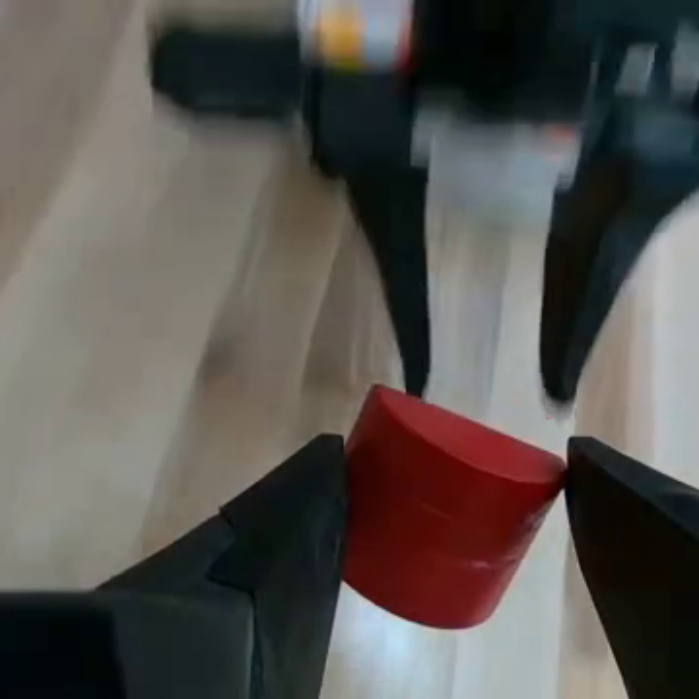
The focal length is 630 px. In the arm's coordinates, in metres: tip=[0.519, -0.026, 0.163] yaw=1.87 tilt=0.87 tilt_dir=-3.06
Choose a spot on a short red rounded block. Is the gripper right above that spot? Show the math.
Short red rounded block: pixel (445, 509)
Spot straight below the gripper: (461, 459)
Offset right in the picture ≈ -0.005 m
Offset up in the picture ≈ -0.011 m
Picture right, in the arm's axes = (cos(yaw), sin(yaw)) = (cos(1.87), sin(1.87)) = (-0.295, 0.956)
Picture up, in the arm's axes = (-sin(yaw), cos(yaw)) = (-0.956, -0.295)
Move = offset right × picture right + offset up × picture up = -0.005 × (-0.295, 0.956) + (-0.011) × (-0.956, -0.295) = (0.012, -0.002) m
Goal = tip + move = (0.519, -0.026) + (0.012, -0.002) = (0.531, -0.028) m
Distance to move = √(0.012² + (-0.002)²) = 0.012 m
Lined up (within 0.02 m)? 0.012 < 0.02, so yes
